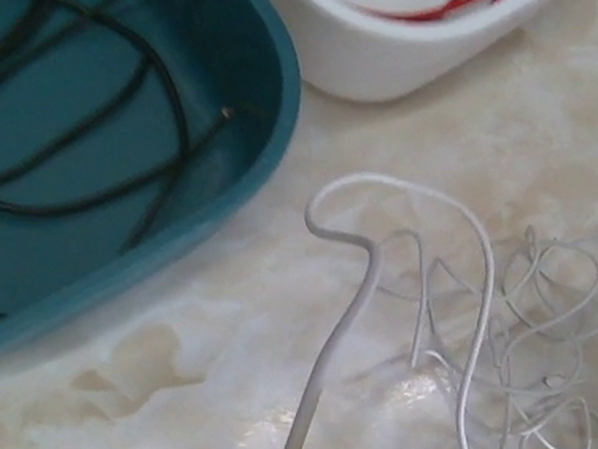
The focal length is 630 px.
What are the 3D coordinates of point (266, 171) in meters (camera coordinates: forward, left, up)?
(0.180, 0.009, 0.015)

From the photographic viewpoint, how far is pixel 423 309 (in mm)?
240

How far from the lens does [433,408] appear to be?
23.0 centimetres

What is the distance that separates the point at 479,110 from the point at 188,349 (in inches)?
6.28

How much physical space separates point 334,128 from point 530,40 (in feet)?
0.344

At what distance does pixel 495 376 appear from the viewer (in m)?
0.239

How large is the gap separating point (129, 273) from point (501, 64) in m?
0.200

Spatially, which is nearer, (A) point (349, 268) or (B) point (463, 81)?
(A) point (349, 268)

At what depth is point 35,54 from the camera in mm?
247

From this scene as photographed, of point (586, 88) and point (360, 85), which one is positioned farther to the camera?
point (586, 88)

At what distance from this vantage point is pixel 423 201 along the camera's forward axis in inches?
10.15

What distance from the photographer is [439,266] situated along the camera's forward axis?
0.820 feet

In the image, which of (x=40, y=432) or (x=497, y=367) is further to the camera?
(x=497, y=367)

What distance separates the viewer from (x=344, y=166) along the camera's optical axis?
0.257 m

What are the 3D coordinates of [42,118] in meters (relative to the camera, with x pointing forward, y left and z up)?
(0.239, 0.099, 0.041)

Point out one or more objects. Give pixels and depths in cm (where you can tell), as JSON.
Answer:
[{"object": "teal bin", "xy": [253, 118], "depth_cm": 22.8}, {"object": "white cable", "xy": [334, 341]}, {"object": "black cable", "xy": [13, 85]}]

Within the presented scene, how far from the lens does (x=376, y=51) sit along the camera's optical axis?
215 mm

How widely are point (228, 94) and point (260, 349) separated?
9.6 cm
